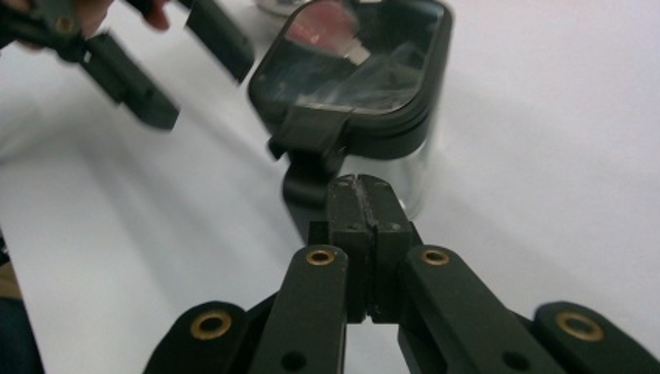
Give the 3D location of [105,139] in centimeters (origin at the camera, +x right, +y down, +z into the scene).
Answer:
(-18.3, -4.0, 27.4)

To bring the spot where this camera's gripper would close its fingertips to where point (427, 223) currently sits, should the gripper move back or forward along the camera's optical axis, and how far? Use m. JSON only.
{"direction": "forward", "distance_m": 0.069}

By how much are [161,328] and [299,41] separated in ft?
0.538

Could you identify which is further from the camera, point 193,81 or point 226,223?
point 193,81

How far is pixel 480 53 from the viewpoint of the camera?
0.237 metres

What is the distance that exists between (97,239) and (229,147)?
0.106 meters

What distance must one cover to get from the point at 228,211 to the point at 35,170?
0.187 metres

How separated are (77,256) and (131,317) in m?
0.067

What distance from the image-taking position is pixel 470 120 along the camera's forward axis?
20.9 centimetres

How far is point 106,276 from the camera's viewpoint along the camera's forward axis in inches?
8.12

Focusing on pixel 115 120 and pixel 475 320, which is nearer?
pixel 475 320

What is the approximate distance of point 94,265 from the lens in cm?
21.3

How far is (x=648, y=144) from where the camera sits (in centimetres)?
17.7

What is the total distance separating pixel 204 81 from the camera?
11.26 inches

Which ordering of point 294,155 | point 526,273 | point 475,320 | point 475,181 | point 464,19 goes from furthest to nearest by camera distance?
point 464,19 > point 475,181 > point 526,273 > point 294,155 > point 475,320

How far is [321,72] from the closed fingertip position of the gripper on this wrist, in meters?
0.063

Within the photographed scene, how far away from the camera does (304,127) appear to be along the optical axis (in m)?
0.120

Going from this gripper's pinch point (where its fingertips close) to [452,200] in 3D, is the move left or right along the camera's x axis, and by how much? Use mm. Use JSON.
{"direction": "right", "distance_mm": 59}

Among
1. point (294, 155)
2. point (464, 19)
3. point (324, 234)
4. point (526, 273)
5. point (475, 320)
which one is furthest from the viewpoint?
point (464, 19)

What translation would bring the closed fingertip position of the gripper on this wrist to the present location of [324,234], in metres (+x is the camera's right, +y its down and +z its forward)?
(-0.010, 0.004, -0.025)

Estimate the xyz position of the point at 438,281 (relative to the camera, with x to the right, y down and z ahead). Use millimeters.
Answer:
(21, 18, 64)

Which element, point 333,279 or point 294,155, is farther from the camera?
point 294,155

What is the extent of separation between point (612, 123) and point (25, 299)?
36.5cm

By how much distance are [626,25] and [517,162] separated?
5.27 inches

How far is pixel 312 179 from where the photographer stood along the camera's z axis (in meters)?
0.108

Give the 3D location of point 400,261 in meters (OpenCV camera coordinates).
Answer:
(0.016, 0.017, 0.076)

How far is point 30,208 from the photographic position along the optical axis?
251mm
